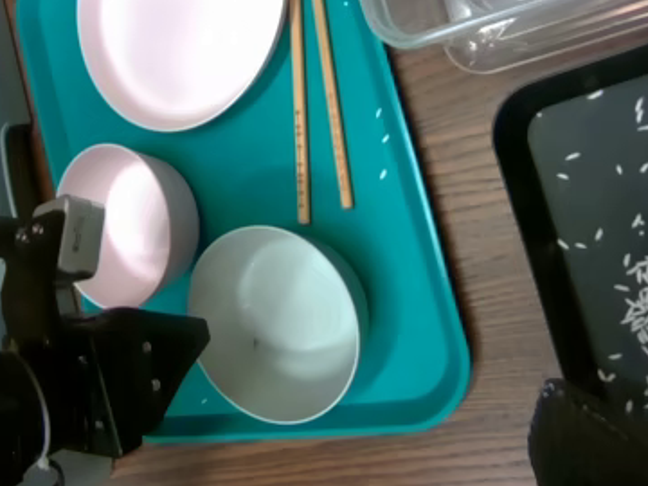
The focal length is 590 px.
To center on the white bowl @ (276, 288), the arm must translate right.
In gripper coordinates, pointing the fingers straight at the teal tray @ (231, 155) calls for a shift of 14 mm to the left and 74 mm down.
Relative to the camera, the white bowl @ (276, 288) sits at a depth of 395 mm.
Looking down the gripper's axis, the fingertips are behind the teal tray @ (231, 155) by 313 mm.
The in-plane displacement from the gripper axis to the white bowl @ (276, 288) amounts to 17 mm to the right and 150 mm down.
